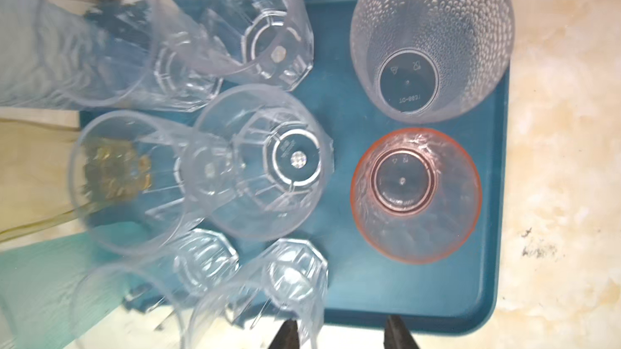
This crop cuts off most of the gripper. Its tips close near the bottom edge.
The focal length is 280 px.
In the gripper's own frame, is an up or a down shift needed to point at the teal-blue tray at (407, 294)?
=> down
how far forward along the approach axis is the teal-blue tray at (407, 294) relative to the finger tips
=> 11.8 centimetres
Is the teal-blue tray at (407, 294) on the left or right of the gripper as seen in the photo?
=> right
